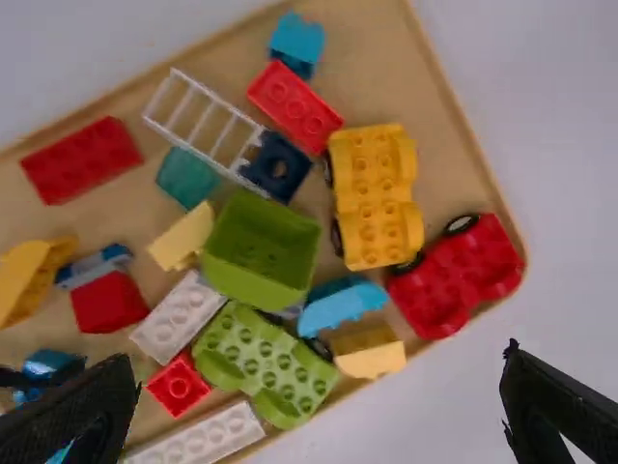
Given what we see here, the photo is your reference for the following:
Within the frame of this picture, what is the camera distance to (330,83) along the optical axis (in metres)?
0.267

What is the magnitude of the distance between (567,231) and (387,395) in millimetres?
196

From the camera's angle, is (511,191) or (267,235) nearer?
(267,235)

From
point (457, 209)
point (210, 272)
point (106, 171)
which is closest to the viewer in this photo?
point (210, 272)

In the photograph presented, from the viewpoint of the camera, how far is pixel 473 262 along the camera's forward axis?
0.263 meters

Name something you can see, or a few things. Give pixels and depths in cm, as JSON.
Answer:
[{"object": "green hollow block", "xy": [262, 246], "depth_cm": 24.3}, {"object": "teal block", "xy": [343, 303], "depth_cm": 25.1}, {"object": "pale yellow block", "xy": [369, 353], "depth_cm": 25.6}]

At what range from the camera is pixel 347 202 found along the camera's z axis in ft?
0.830

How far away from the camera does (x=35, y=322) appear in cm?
25.9

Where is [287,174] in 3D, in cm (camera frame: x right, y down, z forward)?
(-1.8, -3.6, 22.5)

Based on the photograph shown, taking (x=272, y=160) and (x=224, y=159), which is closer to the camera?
(x=272, y=160)

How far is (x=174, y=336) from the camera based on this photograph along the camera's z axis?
25.5cm

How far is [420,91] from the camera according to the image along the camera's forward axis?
275 mm

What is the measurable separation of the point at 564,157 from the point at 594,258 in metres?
0.088

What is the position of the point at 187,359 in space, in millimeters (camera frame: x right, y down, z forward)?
(-87, 83, 253)

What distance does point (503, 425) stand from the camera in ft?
1.021

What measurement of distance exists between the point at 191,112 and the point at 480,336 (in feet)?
0.905

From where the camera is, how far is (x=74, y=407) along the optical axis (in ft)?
0.236

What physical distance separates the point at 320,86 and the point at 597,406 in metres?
0.247
